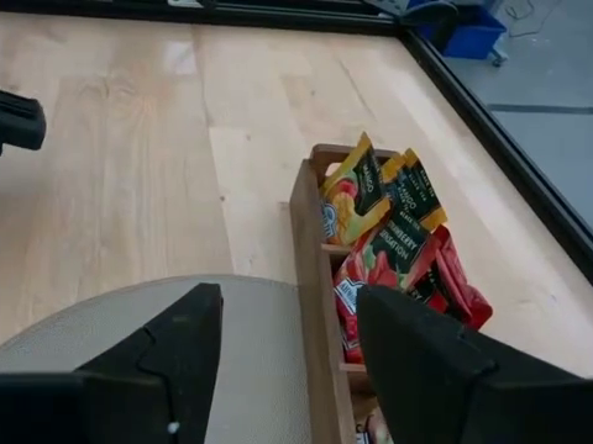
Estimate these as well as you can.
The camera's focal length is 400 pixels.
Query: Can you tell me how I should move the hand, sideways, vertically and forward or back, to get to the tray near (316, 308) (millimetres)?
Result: Relative to the jaws and in their own frame, the tray near (316, 308) is 30 millimetres right, 79 millimetres down and 114 millimetres forward.
